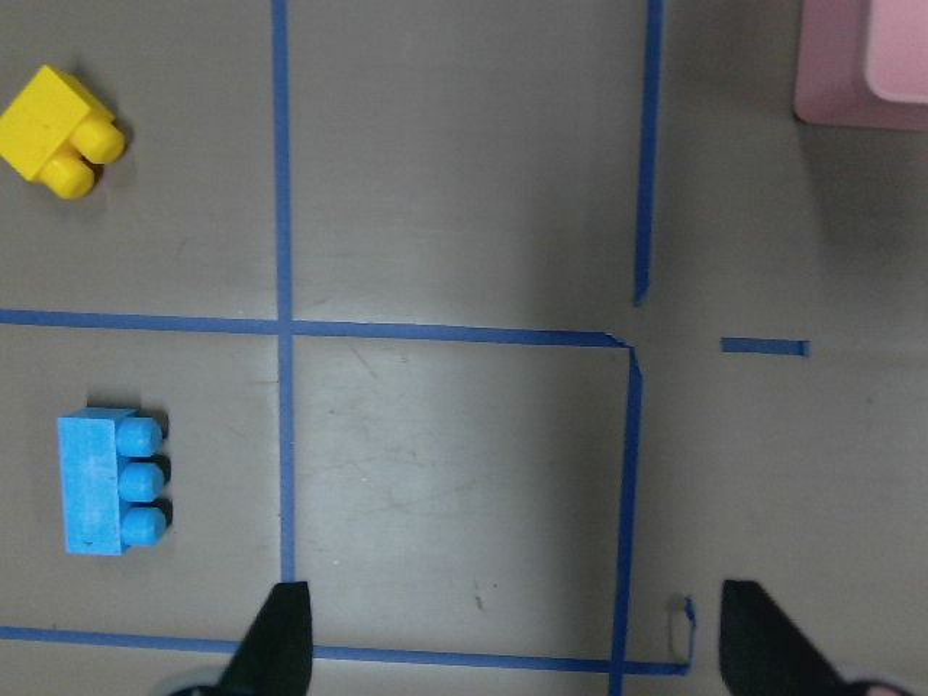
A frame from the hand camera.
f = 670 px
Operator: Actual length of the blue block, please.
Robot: At full length, the blue block measures close to 9.8 cm.
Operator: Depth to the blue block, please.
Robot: The depth of the blue block is 44.4 cm.
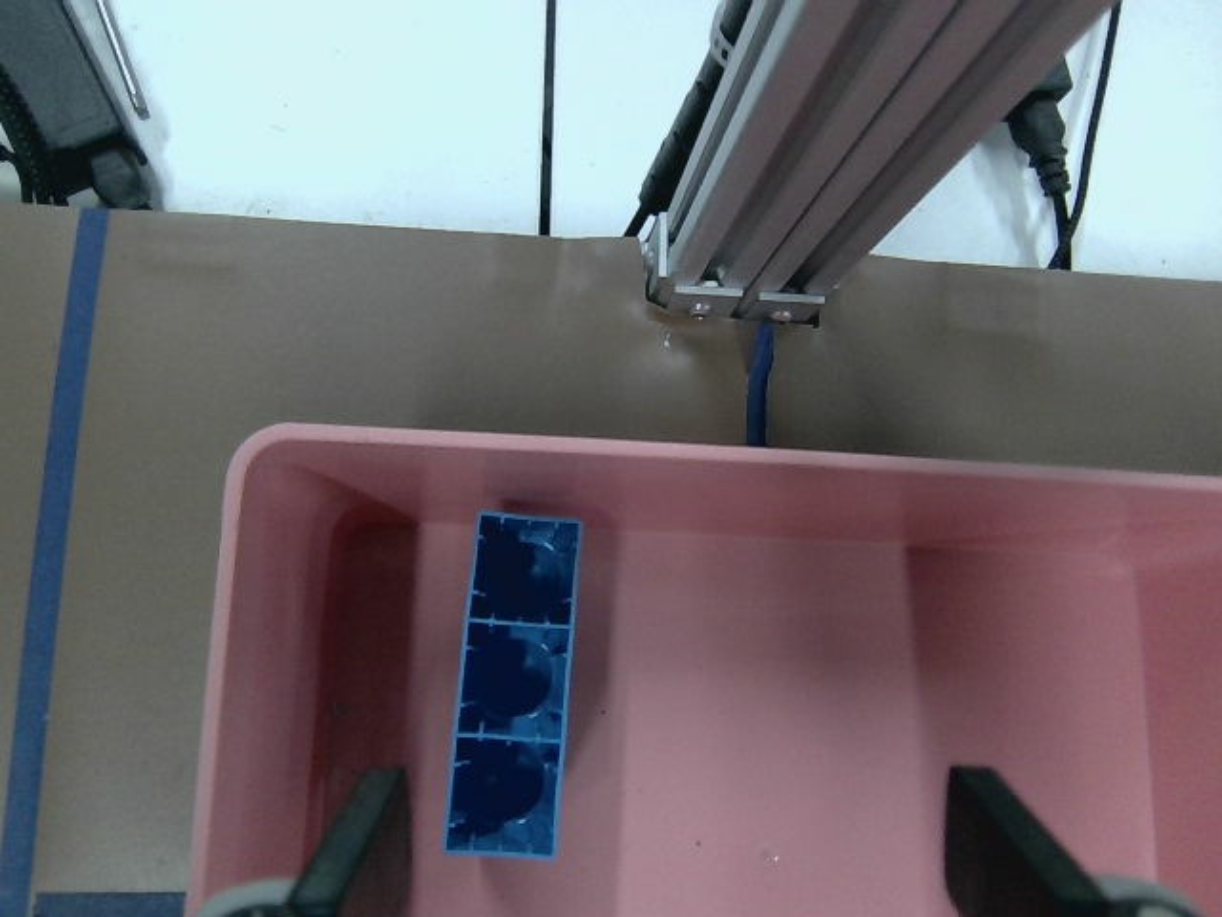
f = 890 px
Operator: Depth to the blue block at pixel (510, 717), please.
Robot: The depth of the blue block at pixel (510, 717) is 26.5 cm.
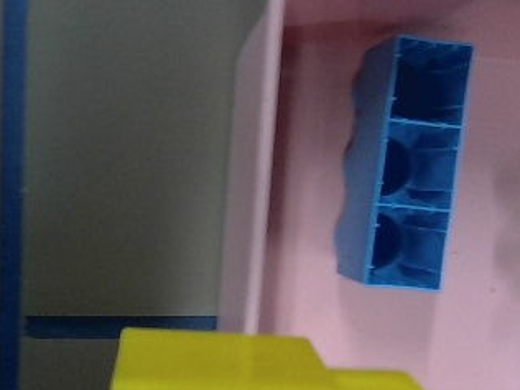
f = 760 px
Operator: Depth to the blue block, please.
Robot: The depth of the blue block is 29.8 cm.
